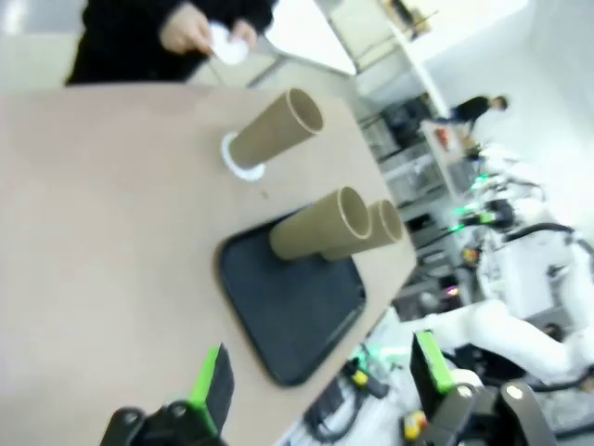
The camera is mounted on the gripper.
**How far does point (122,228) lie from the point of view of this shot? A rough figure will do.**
Roughly 0.39m.

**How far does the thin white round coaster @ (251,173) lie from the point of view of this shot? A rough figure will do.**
Roughly 0.60m.

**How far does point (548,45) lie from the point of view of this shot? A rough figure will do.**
Roughly 2.83m.

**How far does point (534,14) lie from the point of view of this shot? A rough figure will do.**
Roughly 2.49m.

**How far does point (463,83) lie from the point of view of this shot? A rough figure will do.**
Roughly 3.97m.

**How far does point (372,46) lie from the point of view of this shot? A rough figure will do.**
Roughly 3.54m.

